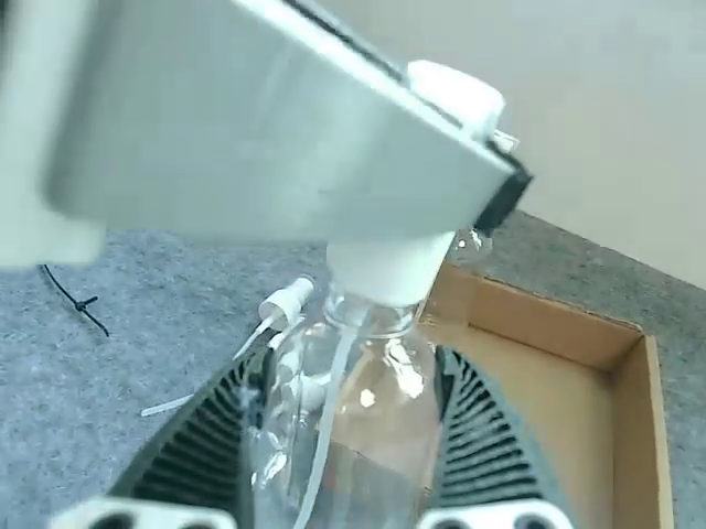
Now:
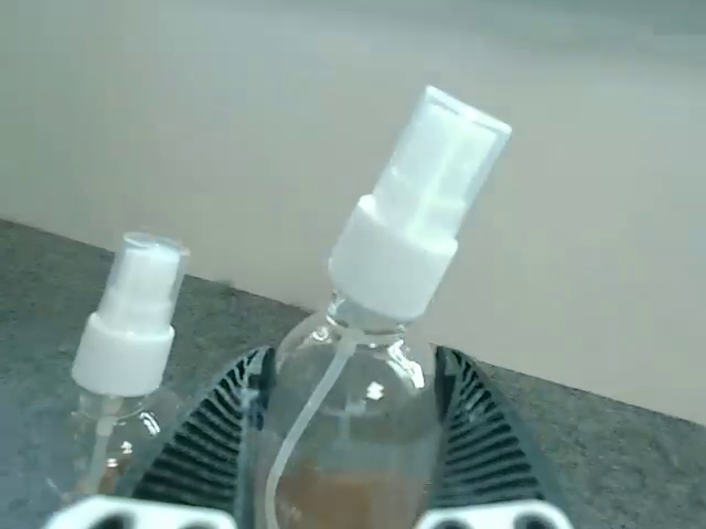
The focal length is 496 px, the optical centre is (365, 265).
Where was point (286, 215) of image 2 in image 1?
[515, 130]
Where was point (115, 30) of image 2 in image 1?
out of view
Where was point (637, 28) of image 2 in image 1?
out of view
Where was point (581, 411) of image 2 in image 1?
out of view
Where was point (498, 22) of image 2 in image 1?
out of view
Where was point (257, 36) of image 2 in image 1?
out of view
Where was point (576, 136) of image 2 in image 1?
out of view
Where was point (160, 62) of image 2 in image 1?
out of view
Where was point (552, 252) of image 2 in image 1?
out of view
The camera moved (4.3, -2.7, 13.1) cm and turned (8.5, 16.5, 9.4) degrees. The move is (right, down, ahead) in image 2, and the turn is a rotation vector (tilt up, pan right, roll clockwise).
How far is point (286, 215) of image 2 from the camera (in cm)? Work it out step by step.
In image 1: (515, 130)
Lens distortion: small
Without the rotation = (515, 130) rotated by (-8.5, -16.5, -9.4) degrees = (350, 200)
Parallax in x = 350 − 286 = 64 px
Pixels from centre = 350 − 365 = -15 px
Depth = (focal length × move right − pixels from centre × move ahead) ÷ parallax = (496 × 4.3 − (-15) × 13.1) ÷ 64 = (2132.8 − (-196.5)) ÷ 64 = 2329.3 ÷ 64 = 36.4 cm
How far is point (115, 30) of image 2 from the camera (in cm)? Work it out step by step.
In image 1: out of view, so can't triangulate
Depth by eye ≈ 35.3 cm
